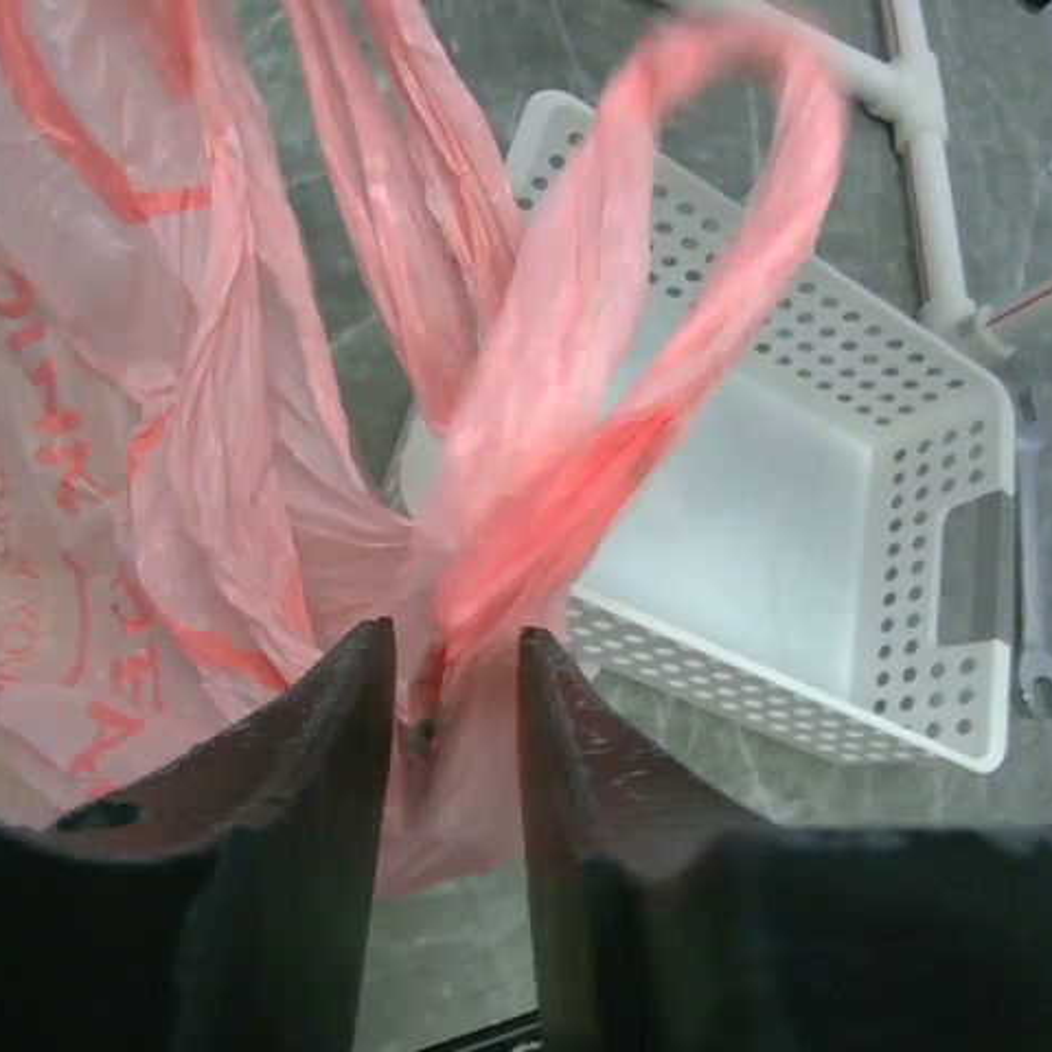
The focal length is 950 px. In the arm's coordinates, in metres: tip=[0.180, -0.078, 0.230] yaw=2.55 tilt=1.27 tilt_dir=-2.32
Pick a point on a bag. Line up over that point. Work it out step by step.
Bag: pixel (7, 487)
Where the gripper would land: (454, 643)
Gap right in the picture ≈ -0.074 m
Gap up in the picture ≈ 0.074 m
Picture right, in the arm's axes = (cos(yaw), sin(yaw)) = (cos(2.55), sin(2.55)) = (-0.830, 0.558)
Picture up, in the arm's axes = (-sin(yaw), cos(yaw)) = (-0.558, -0.830)
Move = gap right × picture right + gap up × picture up = -0.074 × (-0.830, 0.558) + 0.074 × (-0.558, -0.830) = (0.020, -0.103) m
Target = tip + move = (0.180, -0.078) + (0.020, -0.103) = (0.200, -0.181) m
Distance to move = √(0.020² + (-0.103)²) = 0.105 m
Lined up before moving (within 0.02 m)? 0.105 ≥ 0.02, so no
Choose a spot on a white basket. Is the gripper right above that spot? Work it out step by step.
White basket: pixel (757, 592)
Where the gripper would land: (454, 643)
Gap right in the picture ≈ 0.265 m
Gap up in the picture ≈ 0.101 m
Picture right, in the arm's axes = (cos(yaw), sin(yaw)) = (cos(2.55), sin(2.55)) = (-0.830, 0.558)
Picture up, in the arm's axes = (-sin(yaw), cos(yaw)) = (-0.558, -0.830)
Move = gap right × picture right + gap up × picture up = 0.265 × (-0.830, 0.558) + 0.101 × (-0.558, -0.830) = (-0.276, 0.064) m
Target = tip + move = (0.180, -0.078) + (-0.276, 0.064) = (-0.096, -0.014) m
Distance to move = √((-0.276)² + 0.064²) = 0.283 m
Lined up (within 0.02 m)? 0.283 ≥ 0.02, so no
